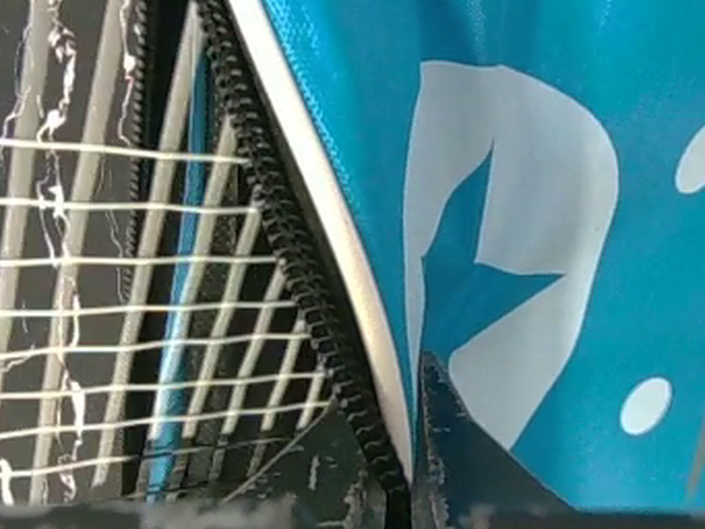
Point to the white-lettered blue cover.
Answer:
[672, 73]

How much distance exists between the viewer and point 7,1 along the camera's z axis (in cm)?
41.9

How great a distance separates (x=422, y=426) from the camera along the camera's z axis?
105mm

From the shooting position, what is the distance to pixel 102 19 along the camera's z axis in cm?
38.4

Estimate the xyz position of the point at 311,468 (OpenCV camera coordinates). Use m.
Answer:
(-0.004, 0.023, 0.091)

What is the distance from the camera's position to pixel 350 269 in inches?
3.77

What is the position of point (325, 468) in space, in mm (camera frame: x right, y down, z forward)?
(-3, 23, 91)

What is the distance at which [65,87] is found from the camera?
1.307 ft

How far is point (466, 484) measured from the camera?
86 mm

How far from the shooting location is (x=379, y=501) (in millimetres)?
83

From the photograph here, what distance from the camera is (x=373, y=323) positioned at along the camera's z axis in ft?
0.32

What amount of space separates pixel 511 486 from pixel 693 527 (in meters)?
0.05
